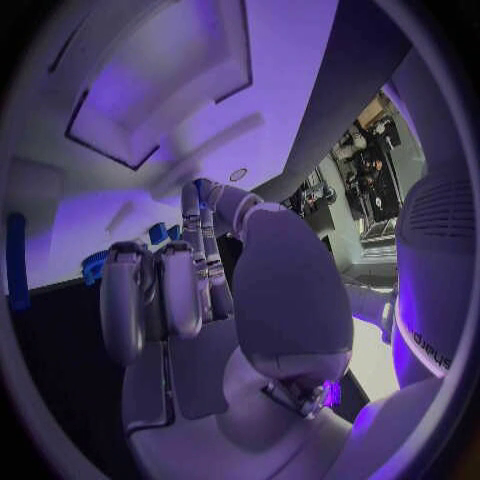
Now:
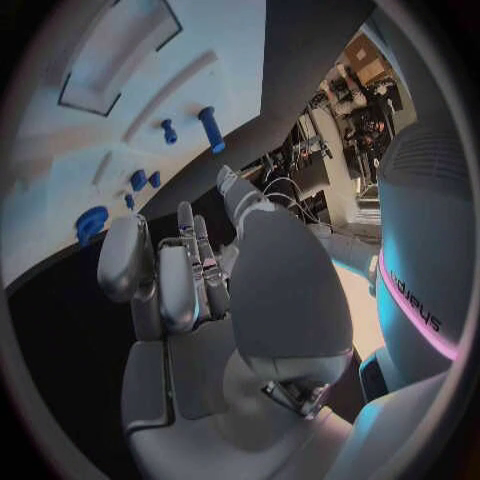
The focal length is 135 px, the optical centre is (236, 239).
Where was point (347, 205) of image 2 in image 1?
[351, 246]
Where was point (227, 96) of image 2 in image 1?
[259, 158]
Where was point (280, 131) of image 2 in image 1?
[293, 185]
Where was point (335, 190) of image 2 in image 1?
[339, 233]
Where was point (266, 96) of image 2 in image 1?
[291, 157]
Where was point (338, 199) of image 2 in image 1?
[342, 241]
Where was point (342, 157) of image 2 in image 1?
[344, 199]
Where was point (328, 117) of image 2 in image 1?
[330, 162]
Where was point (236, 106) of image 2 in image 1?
[264, 167]
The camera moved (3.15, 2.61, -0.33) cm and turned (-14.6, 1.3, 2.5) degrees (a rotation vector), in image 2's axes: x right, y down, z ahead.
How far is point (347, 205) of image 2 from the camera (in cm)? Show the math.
Same point in image 1: (351, 246)
Lens distortion: too large to triangulate
Depth by eye ≈ 238.1 cm
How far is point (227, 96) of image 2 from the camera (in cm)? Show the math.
Same point in image 1: (259, 158)
Lens distortion: too large to triangulate
Depth by eye ≈ 13.0 cm
